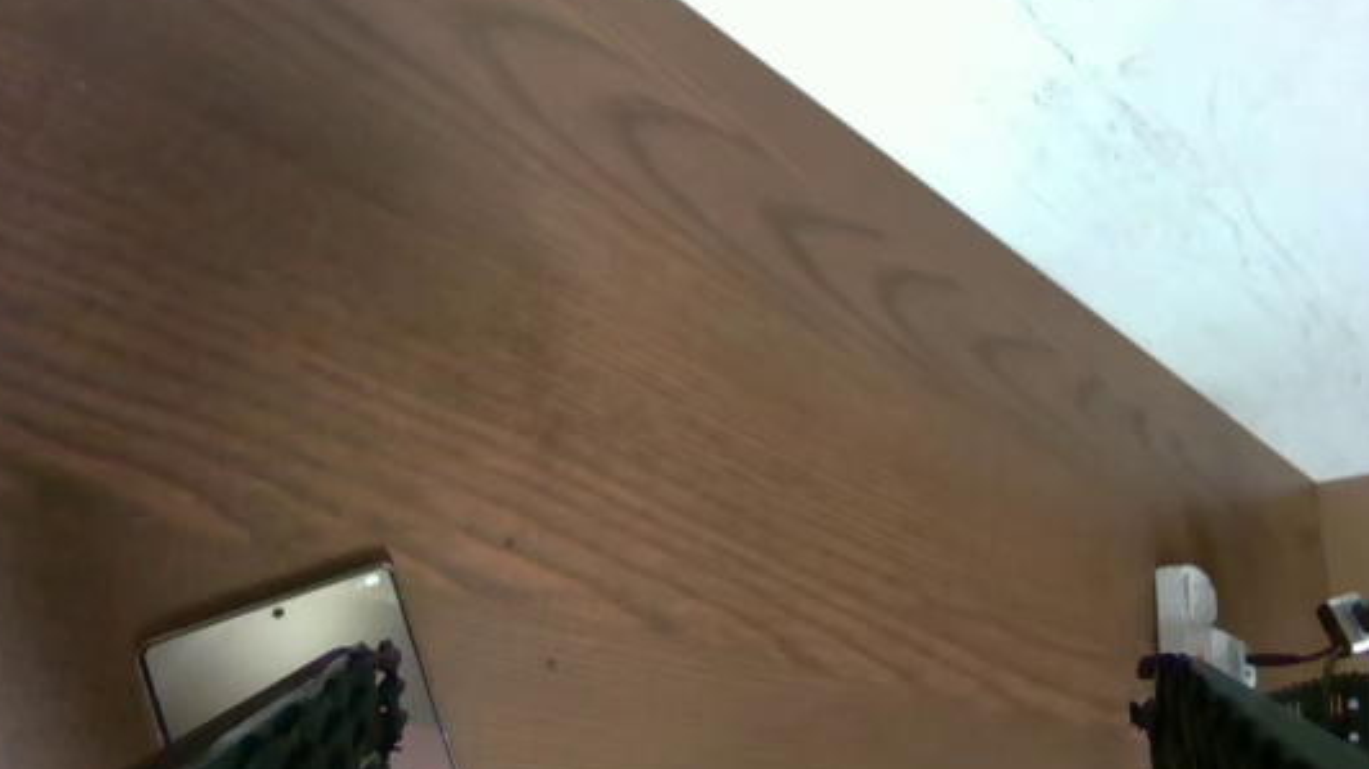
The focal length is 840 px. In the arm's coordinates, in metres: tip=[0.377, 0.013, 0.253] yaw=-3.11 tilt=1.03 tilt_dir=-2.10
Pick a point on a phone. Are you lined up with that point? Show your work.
Phone: pixel (222, 659)
Going straight down, the gripper lands at: (265, 703)
Error right in the image ≈ -0.017 m
Error up in the image ≈ 0.014 m
Image right, in the arm's axes = (cos(yaw), sin(yaw)) = (cos(-3.11), sin(-3.11)) = (-1.000, -0.032)
Image up, in the arm's axes = (-sin(yaw), cos(yaw)) = (0.032, -1.000)
Move = error right × image right + error up × image up = -0.017 × (-1.000, -0.032) + 0.014 × (0.032, -1.000) = (0.017, -0.013) m
Target = tip + move = (0.377, 0.013) + (0.017, -0.013) = (0.394, 0.000) m
Distance to move = √(0.017² + (-0.013)²) = 0.021 m
Lined up (within 0.02 m)? 0.021 ≥ 0.02, so no
